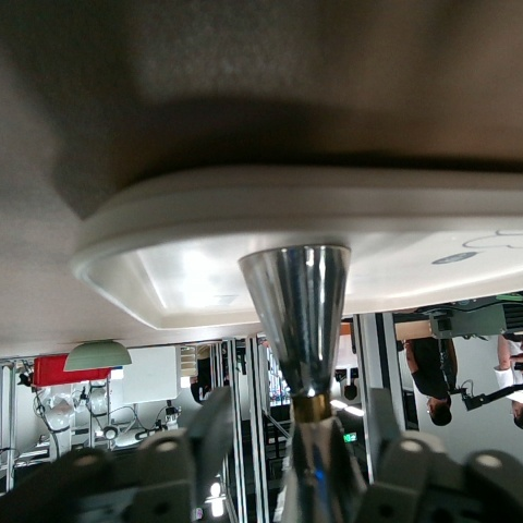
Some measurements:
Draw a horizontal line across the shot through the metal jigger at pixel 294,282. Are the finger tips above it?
no
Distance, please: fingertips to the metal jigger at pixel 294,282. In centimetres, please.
6.9
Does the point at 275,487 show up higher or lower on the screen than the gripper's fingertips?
lower
